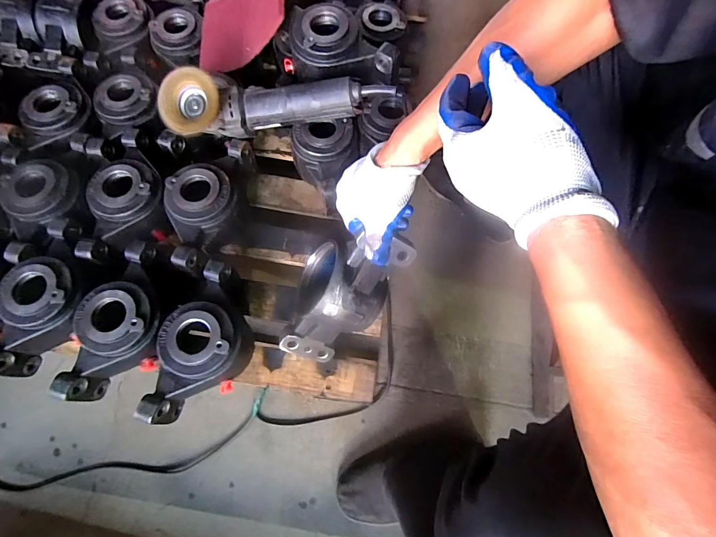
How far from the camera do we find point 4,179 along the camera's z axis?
569 mm

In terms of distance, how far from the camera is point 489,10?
1004 millimetres

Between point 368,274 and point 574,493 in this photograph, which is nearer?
point 574,493

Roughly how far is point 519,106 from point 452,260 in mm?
530

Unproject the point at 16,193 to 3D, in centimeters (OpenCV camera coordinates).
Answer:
(-51.2, -11.2, 55.6)

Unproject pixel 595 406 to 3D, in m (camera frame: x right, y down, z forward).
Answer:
(0.123, 0.071, 0.192)

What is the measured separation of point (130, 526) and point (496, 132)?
0.763 m

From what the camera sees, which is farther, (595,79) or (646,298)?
(595,79)

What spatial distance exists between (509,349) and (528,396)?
0.287 ft

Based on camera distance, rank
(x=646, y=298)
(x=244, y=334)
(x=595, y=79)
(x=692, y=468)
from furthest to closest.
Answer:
(x=244, y=334), (x=595, y=79), (x=646, y=298), (x=692, y=468)

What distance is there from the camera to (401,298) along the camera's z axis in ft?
2.375

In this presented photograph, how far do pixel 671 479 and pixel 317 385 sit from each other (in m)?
0.457

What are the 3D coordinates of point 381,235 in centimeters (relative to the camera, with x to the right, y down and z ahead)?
(2.7, -3.8, 42.7)

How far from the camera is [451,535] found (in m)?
0.221

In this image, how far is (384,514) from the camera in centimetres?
57.7

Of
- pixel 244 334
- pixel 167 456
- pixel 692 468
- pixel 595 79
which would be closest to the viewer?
pixel 692 468

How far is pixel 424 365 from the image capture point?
68.0cm

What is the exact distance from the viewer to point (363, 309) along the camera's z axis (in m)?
0.487

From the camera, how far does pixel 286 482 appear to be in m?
0.617

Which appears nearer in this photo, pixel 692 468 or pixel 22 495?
pixel 692 468

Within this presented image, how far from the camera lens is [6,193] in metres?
0.564

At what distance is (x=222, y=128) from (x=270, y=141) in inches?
5.25

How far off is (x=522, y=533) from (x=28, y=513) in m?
0.779
